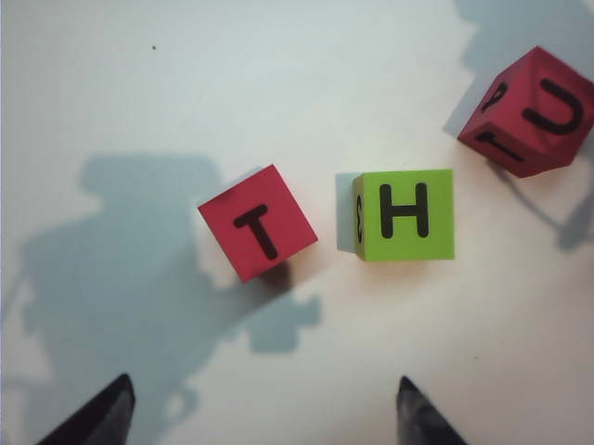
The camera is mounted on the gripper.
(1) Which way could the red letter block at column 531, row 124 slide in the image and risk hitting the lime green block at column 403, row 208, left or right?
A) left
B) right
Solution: A
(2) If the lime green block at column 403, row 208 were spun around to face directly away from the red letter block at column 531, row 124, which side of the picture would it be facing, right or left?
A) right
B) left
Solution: B
